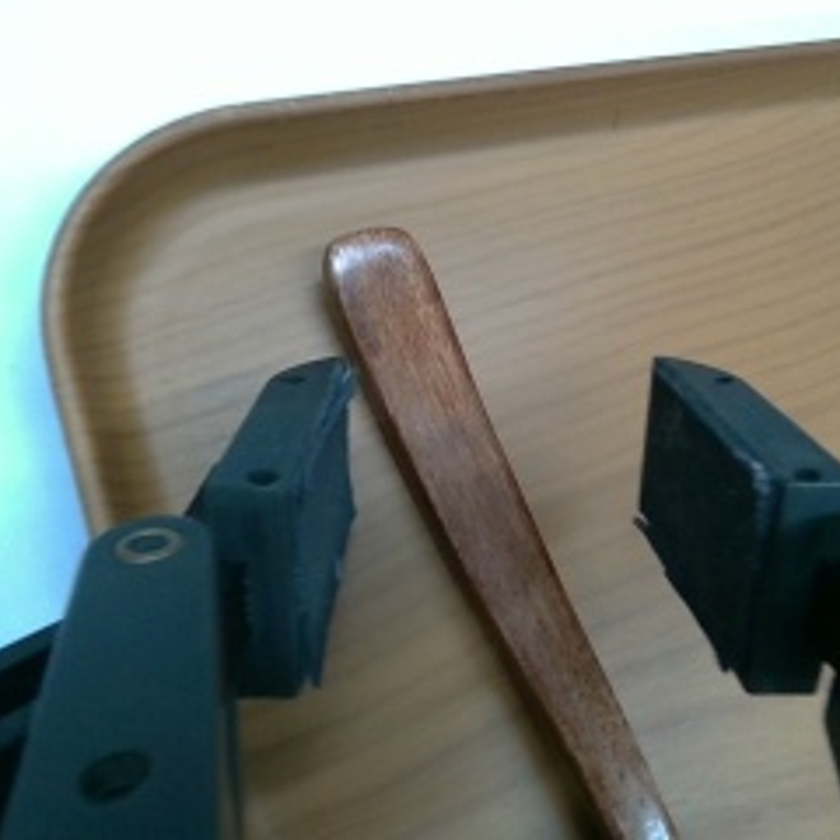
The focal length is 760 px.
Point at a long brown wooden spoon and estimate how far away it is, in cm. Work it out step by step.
Location: (428, 407)
Opposite edges: (456, 558), (533, 525)
Size in the image = √((533 - 456)² + (558 - 525)²) = 84 px
True size ≈ 1.3 cm
Depth = focal length × true size / size in the image = 760 × 1.3 / 84 = 11.8 cm
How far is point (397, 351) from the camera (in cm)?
11.4
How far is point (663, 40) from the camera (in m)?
0.162
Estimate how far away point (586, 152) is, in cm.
14.3
